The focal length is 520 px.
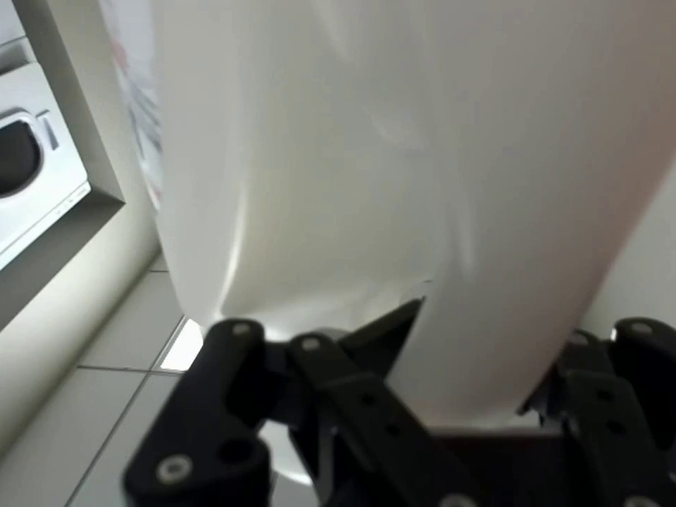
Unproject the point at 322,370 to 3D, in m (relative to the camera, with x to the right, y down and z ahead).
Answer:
(-0.003, 0.025, 0.109)

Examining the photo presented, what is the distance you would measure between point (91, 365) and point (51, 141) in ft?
2.748

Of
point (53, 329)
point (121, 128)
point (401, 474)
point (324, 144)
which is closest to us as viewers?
point (401, 474)

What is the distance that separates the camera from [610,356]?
4.73 inches

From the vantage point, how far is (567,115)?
10.0 cm

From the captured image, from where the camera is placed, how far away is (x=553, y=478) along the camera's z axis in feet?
0.274

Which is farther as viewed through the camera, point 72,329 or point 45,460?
point 72,329

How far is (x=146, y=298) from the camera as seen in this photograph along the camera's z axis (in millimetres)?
2234

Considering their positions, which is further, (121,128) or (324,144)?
(121,128)

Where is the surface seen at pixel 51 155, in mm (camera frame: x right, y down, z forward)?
(-1028, -353, 1830)

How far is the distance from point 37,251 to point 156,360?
1.930 ft

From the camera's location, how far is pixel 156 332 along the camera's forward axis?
2.052m

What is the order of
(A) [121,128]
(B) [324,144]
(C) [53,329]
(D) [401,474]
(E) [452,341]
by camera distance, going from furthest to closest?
(A) [121,128] > (C) [53,329] > (B) [324,144] > (E) [452,341] > (D) [401,474]

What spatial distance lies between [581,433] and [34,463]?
6.378ft

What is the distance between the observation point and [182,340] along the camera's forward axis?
6.534ft

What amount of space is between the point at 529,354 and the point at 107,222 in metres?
2.187

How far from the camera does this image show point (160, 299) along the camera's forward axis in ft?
7.270

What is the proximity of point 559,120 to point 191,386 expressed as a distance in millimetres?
88

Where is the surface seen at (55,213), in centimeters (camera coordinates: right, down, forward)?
(-105.1, -15.0, 189.4)

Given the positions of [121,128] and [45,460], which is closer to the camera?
[45,460]

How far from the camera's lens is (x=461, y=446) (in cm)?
8.6

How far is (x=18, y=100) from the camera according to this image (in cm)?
166.0

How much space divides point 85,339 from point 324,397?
217.6cm
